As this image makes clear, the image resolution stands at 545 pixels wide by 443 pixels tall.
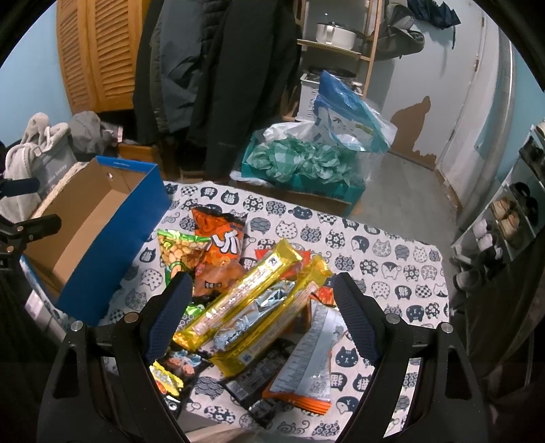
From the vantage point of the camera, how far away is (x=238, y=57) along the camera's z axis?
0.396 meters

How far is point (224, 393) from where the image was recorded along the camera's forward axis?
212mm

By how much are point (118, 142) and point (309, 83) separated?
99.2cm

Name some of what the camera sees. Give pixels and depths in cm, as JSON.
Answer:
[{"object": "silver pack", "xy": [259, 311], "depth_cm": 26.3}, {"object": "grey-and-orange pack", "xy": [313, 358], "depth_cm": 20.1}, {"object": "orange bag", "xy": [221, 239], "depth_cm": 32.0}, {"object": "cat-print tablecloth", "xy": [392, 252], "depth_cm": 37.9}, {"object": "green peanut bag", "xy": [181, 252], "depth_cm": 28.3}, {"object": "empty blue cardboard box", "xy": [112, 245], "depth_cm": 28.0}]

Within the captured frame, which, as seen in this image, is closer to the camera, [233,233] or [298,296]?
[298,296]

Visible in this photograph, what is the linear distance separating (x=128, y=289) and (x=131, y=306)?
0.111ft

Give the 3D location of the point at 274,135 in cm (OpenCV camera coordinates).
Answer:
(3.3, -26.1, 60.6)

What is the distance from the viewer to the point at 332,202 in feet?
1.906

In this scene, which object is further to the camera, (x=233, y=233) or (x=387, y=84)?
(x=387, y=84)

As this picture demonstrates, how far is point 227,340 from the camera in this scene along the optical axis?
23.8cm

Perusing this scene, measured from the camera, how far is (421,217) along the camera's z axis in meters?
1.012

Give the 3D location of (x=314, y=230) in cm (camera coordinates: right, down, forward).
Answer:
(10.2, 2.0, 41.5)

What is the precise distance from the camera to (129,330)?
0.061 metres

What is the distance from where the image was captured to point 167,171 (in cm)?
94.8

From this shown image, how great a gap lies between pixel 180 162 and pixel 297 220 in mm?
776

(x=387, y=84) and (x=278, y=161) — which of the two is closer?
(x=278, y=161)

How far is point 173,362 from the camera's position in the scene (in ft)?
0.693

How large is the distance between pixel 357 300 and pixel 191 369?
249 millimetres
